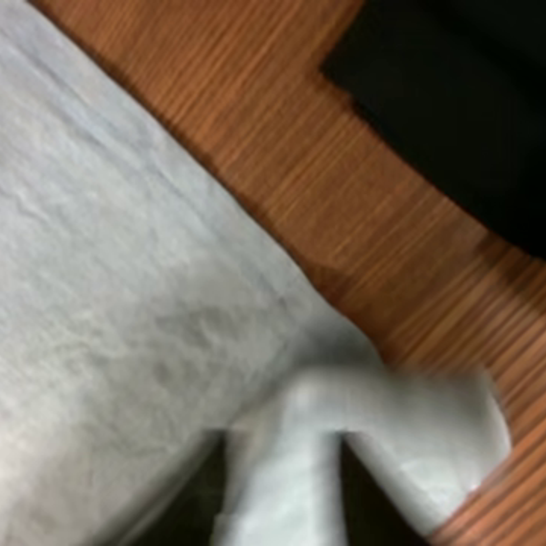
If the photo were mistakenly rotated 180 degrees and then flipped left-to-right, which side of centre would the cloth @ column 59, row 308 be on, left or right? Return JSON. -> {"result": "left"}
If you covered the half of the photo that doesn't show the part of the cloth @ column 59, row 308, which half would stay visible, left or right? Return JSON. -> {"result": "left"}
